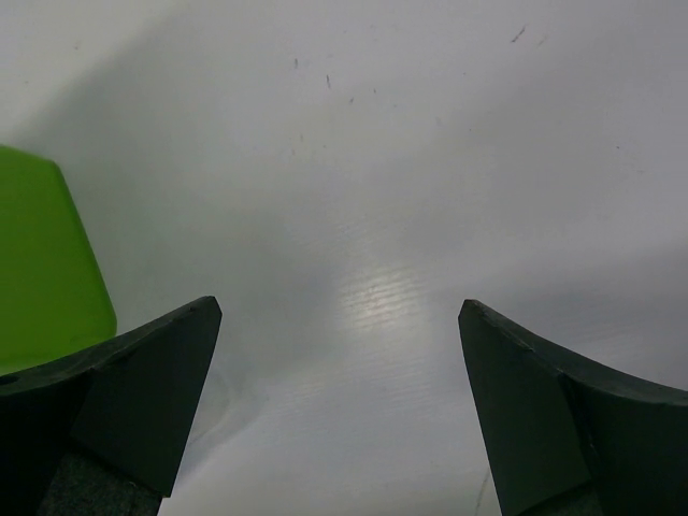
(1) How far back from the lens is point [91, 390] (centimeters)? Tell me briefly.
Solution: Estimated at 8.0 cm.
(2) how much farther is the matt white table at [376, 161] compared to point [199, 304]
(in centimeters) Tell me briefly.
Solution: Estimated 19.4 cm.
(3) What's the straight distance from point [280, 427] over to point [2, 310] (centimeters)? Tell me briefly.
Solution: Straight line: 23.1 cm.
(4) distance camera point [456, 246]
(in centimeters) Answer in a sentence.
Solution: It's about 30.4 cm away.
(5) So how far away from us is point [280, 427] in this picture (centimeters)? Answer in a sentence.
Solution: Its depth is about 34.1 cm.
